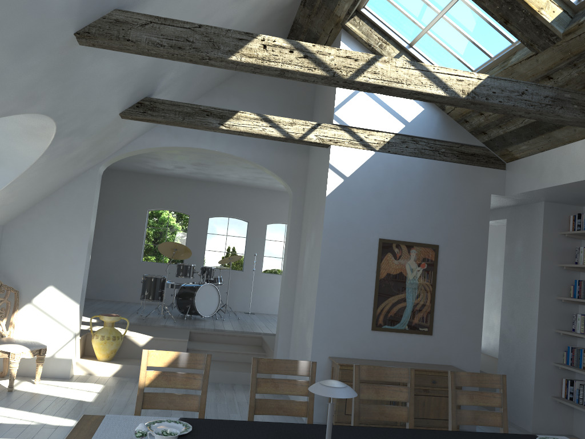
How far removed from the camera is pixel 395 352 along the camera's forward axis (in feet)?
18.9

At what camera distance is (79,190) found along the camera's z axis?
21.3 feet

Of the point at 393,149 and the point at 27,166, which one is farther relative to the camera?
the point at 393,149

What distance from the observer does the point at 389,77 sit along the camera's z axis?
388cm

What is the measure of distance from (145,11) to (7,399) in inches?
163

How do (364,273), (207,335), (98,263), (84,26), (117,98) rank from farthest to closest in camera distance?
(98,263) > (207,335) > (364,273) > (117,98) > (84,26)

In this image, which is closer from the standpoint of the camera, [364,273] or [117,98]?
[117,98]

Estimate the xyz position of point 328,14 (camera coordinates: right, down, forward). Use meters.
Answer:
(0.41, -2.38, 5.88)

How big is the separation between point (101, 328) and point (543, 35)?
20.1 feet

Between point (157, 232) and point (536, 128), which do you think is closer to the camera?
point (536, 128)

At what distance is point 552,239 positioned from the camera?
622 centimetres

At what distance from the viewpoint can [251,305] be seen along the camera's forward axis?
11.9m

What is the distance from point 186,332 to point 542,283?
16.7 feet

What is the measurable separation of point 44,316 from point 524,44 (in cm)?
609

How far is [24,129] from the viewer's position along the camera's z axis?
476 centimetres

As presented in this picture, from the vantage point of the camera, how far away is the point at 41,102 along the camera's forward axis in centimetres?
408

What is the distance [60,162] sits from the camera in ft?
18.4

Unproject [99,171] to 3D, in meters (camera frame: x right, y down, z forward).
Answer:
(-2.52, -0.62, 6.63)

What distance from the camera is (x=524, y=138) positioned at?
553cm

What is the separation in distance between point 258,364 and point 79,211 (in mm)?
4006

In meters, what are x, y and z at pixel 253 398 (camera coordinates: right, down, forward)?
(-0.26, 1.23, 3.47)

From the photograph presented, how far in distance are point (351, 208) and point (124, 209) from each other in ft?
23.9

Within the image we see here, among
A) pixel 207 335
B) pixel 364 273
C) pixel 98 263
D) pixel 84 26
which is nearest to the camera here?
pixel 84 26
